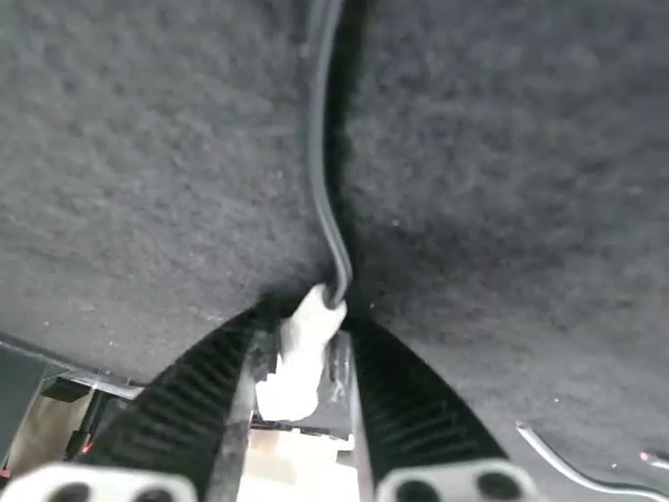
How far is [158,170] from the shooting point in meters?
0.08

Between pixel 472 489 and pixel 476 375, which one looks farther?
pixel 476 375

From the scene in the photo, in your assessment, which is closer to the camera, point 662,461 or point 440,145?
point 440,145

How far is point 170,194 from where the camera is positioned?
8.4cm

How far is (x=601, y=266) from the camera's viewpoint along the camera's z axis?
76mm

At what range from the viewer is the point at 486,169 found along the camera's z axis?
0.06 m

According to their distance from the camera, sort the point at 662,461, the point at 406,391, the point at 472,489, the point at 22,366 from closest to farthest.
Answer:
the point at 472,489 → the point at 406,391 → the point at 662,461 → the point at 22,366

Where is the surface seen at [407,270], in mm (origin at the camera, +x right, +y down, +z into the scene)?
(13, 3, 91)

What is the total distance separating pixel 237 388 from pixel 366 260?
36mm

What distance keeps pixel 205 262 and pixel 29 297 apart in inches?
3.17

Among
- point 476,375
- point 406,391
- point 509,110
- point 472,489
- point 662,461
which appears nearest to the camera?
point 509,110

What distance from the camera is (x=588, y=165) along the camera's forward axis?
0.195 ft

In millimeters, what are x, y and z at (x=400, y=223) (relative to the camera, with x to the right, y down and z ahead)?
(10, -4, 78)

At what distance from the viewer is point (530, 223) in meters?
0.07

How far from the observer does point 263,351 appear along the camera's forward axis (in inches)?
4.59

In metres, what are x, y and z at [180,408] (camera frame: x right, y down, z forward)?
(-0.028, 0.029, 0.092)

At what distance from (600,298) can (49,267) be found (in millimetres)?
121

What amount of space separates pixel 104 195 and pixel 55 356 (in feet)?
0.50

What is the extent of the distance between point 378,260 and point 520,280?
2.4 cm

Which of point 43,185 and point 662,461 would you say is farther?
point 662,461

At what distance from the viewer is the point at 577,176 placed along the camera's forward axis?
61mm

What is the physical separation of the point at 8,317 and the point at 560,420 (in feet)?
0.60

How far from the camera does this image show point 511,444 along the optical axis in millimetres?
186
